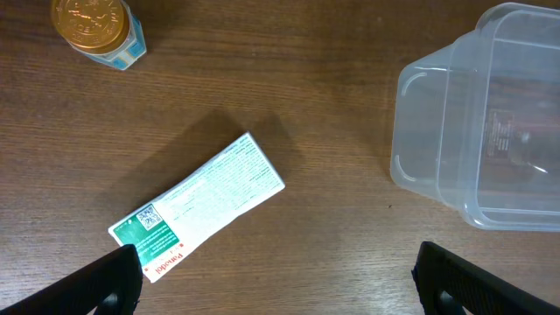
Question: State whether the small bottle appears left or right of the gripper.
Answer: Left

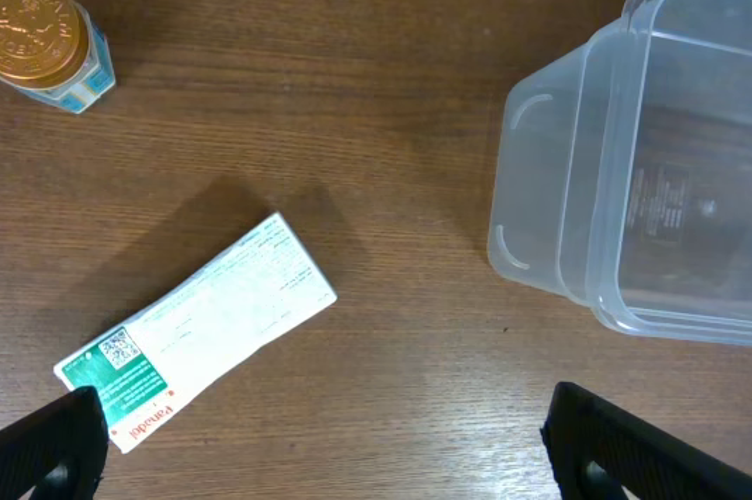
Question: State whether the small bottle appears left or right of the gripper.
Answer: Left

